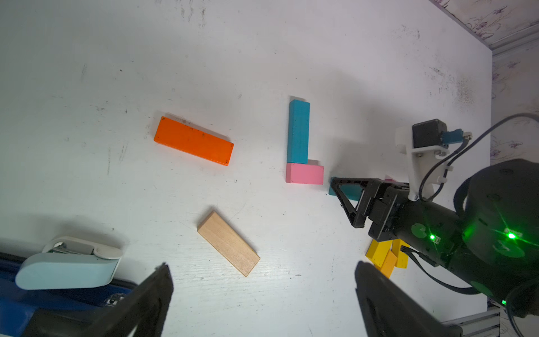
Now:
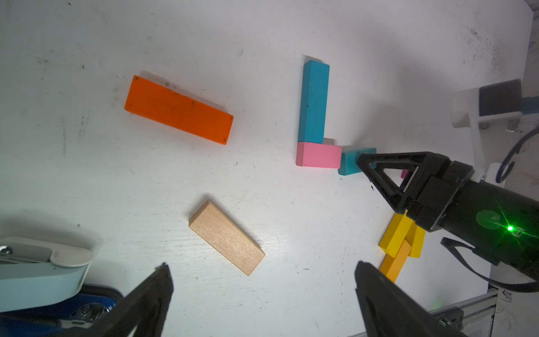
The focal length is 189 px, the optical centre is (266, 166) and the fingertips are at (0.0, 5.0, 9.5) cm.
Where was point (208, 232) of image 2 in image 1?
[213, 237]
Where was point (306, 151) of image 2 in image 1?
[293, 170]
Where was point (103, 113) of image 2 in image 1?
[137, 143]
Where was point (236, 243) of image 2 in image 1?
[236, 247]
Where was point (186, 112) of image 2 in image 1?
[198, 141]
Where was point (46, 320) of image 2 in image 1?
[86, 303]
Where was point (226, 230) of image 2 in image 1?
[227, 235]
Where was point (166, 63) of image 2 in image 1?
[184, 106]
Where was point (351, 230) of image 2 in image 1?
[338, 240]
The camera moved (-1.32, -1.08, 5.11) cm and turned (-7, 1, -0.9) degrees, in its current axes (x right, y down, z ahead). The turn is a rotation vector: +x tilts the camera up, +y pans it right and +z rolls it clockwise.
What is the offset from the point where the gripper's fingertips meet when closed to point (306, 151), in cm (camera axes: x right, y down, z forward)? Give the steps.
Match in image 1: (293, 170)
Lens distortion: small
Without the rotation = (293, 170) rotated by (7, -1, 0.9) degrees = (290, 147)
Shift in x = 290 - 306 = -16 px
Pixels from centre = 290 - 266 = 24 px
Depth = (focal length * move right - pixels from centre * move ahead) / shift = (189 * (-1.32) - 24 * 5.11) / (-16) = (-249.48 - 122.64) / (-16) = -372.12 / (-16) = 23.3 cm
Right of the camera ≈ 4.8 cm
Down from the camera ≈ -1.7 cm
Offset = (right, down, depth) - fingertips = (4.8, -1.7, 23.3) - (0.0, 5.0, 9.5) = (4.8, -6.7, 13.8) cm
Would the fingertips close on that exact spot? no
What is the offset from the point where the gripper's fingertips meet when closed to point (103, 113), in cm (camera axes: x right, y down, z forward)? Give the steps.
Match in image 1: (137, 143)
Lens distortion: small
Without the rotation = (137, 143) rotated by (7, -1, 0.9) degrees = (130, 117)
Shift in x = 130 - 103 = 27 px
Pixels from centre = 130 - 266 = -136 px
Depth = (focal length * move right - pixels from centre * move ahead) / shift = (189 * (-1.32) - (-136) * 5.11) / 27 = (-249.48 - (-694.96)) / 27 = 445.48 / 27 = 16.5 cm
Right of the camera ≈ -14.3 cm
Down from the camera ≈ -4.4 cm
Offset = (right, down, depth) - fingertips = (-14.3, -4.4, 16.5) - (0.0, 5.0, 9.5) = (-14.3, -9.4, 7.0) cm
Would the fingertips close on that exact spot? no
